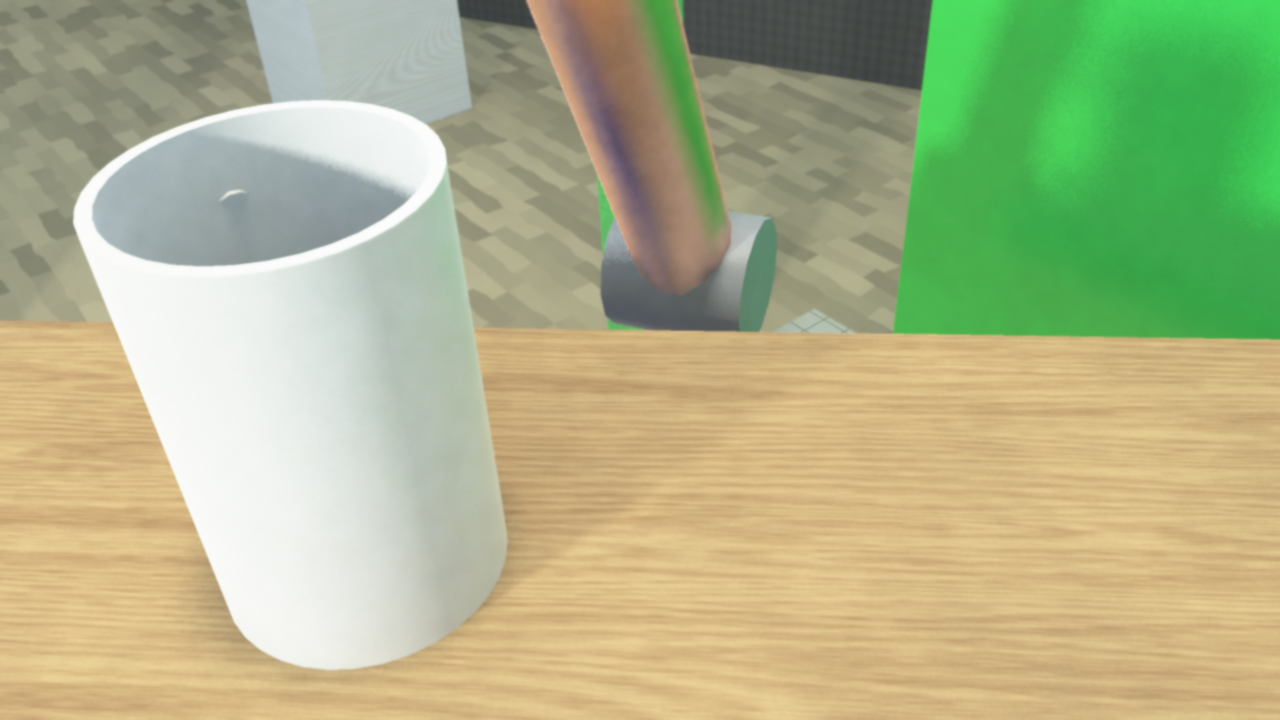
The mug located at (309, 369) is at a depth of 20 centimeters.
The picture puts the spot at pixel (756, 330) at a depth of 52 centimeters.
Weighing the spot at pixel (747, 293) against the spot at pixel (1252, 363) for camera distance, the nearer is the spot at pixel (1252, 363).
